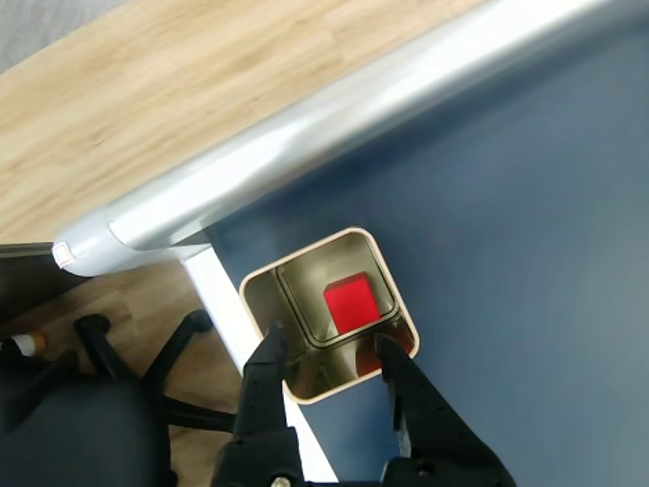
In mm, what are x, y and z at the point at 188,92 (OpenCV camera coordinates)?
(-363, -408, 959)

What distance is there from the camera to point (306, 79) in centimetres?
91.4

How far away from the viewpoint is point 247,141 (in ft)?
0.424

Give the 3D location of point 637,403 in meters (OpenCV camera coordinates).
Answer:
(0.221, 0.113, 0.220)

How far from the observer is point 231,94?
0.943 metres

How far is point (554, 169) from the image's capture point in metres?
0.217

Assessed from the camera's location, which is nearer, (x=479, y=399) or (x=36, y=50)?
(x=479, y=399)

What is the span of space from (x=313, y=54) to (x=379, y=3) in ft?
0.701

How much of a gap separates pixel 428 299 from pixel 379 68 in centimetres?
15.7

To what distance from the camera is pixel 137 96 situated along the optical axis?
980 mm

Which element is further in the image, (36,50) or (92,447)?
(36,50)

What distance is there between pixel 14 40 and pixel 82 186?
0.424 metres

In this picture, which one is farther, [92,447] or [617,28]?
[92,447]

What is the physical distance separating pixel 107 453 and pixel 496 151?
711 millimetres

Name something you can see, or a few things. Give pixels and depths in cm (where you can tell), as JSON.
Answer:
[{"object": "container", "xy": [307, 289], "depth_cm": 21.8}, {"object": "red cube", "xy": [349, 303]}]

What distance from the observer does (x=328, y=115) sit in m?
0.124

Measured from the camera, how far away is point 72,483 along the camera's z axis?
1.901 ft

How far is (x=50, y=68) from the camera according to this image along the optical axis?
1014 mm
